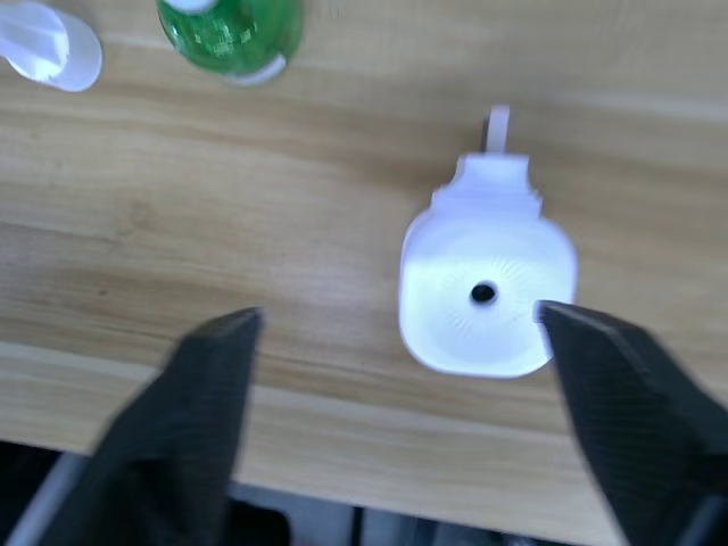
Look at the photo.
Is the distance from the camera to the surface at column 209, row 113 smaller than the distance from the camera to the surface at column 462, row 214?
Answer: no
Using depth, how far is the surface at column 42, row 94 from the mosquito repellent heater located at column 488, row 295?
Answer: My estimate is 0.192 meters.
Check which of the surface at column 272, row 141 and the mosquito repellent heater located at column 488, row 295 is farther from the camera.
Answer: My answer is the surface at column 272, row 141.
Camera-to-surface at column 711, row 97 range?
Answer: 0.154 meters from the camera.
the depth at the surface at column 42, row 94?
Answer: That's 0.176 meters.
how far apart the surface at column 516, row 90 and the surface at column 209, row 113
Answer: That's roughly 0.117 meters.
